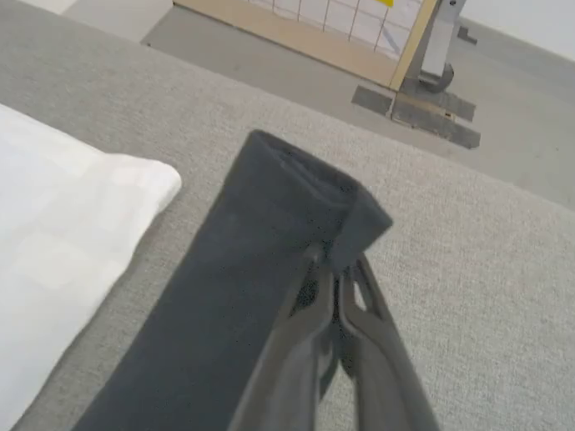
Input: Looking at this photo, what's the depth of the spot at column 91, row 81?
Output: Maybe 10.0 in.
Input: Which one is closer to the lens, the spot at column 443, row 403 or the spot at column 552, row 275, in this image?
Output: Going with the spot at column 443, row 403.
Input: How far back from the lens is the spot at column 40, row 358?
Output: It's roughly 6.6 in from the lens.
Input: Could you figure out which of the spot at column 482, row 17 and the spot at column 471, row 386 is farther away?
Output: The spot at column 482, row 17, I'd say.
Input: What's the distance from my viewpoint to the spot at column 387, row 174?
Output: That's 9.8 in.
